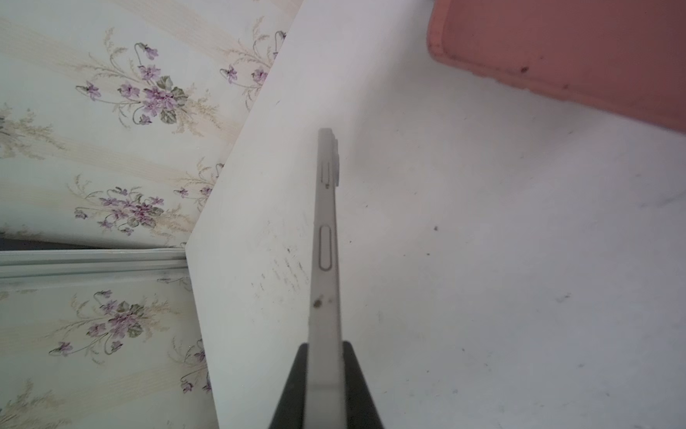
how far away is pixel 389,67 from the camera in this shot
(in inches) 9.4
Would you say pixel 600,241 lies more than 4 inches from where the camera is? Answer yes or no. yes
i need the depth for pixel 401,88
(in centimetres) 23.0
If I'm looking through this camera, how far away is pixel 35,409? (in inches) 13.3
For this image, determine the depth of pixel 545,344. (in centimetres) 15.9
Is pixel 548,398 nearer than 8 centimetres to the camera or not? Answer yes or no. no
